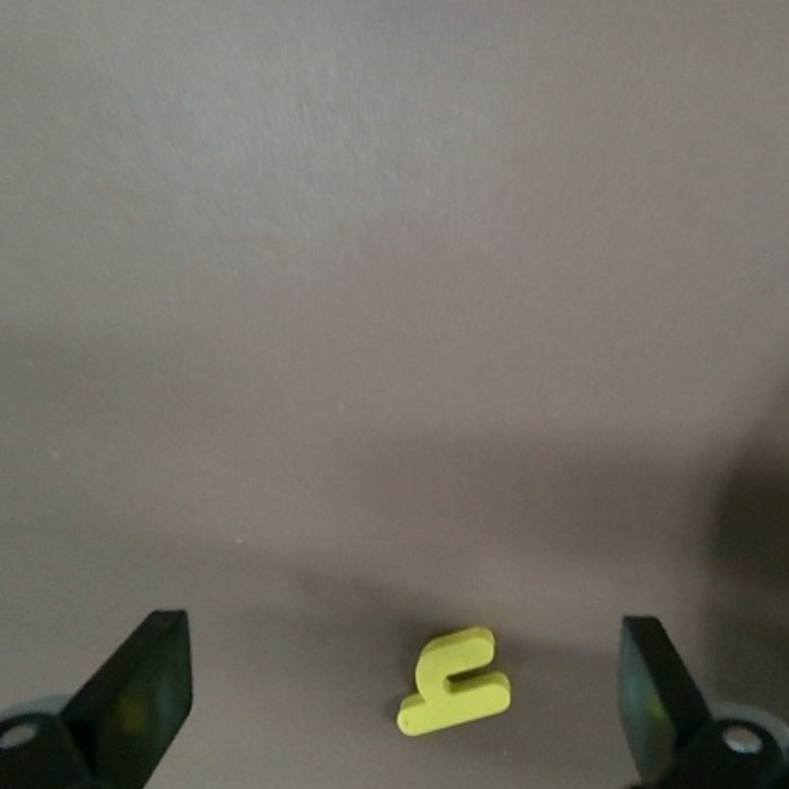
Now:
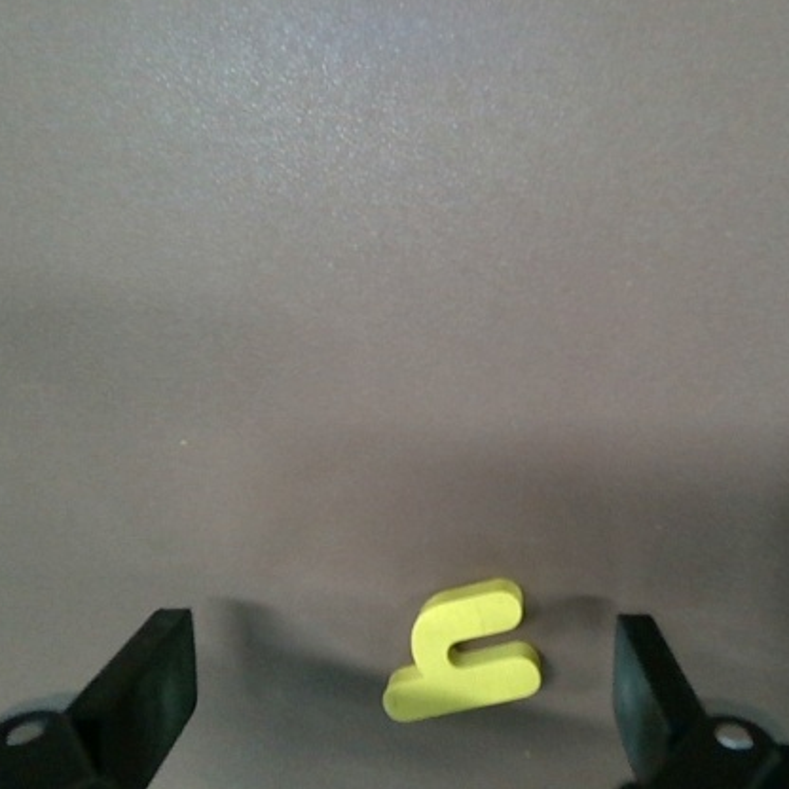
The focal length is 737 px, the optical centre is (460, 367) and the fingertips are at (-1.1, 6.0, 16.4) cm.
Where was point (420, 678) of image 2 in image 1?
[423, 703]
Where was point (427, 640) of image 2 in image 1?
[426, 675]
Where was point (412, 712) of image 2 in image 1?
[420, 728]
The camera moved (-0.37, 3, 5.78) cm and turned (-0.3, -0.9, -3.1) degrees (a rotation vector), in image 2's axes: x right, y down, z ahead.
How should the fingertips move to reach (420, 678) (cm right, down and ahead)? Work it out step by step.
Match in image 1: (423, 703)
Lens distortion: small, but the point shifts too little to triangulate reliably
Estimated depth: about 15.3 cm
Right of the camera = (x - centre x) * depth / focal length = (420 - 460) * 15.3 / 737 = -0.8 cm
Down from the camera = (y - centre y) * depth / focal length = (678 - 367) * 15.3 / 737 = 6.5 cm
Offset = (right, down, depth) - fingertips = (-0.8, 6.5, 15.3) - (-1.1, 6.0, 16.4) = (0.3, 0.5, -1.1) cm
Between the fingers? yes
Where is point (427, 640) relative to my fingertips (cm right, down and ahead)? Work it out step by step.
Match in image 1: (426, 675)
Lens distortion: small, but the point shifts too little to triangulate reliably
Estimated depth: about 15.2 cm
Right of the camera = (x - centre x) * depth / focal length = (427 - 460) * 15.2 / 737 = -0.7 cm
Down from the camera = (y - centre y) * depth / focal length = (640 - 367) * 15.2 / 737 = 5.6 cm
Offset = (right, down, depth) - fingertips = (-0.7, 5.6, 15.2) - (-1.1, 6.0, 16.4) = (0.4, -0.4, -1.2) cm
Between the fingers? yes
